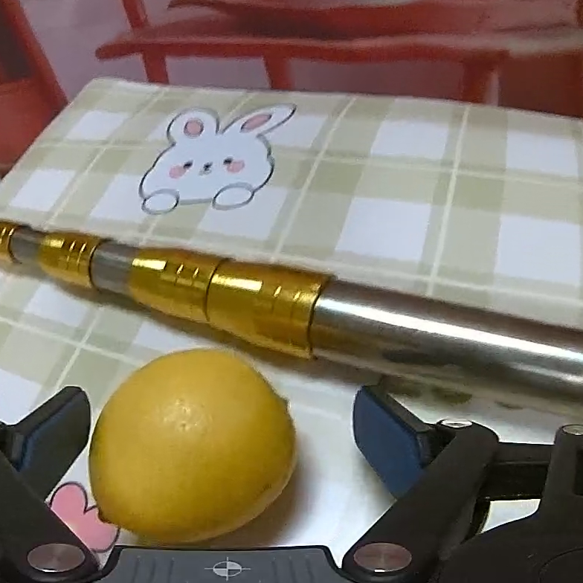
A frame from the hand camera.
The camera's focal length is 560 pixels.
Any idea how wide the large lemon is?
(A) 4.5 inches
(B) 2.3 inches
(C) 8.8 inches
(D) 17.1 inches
(B) 2.3 inches
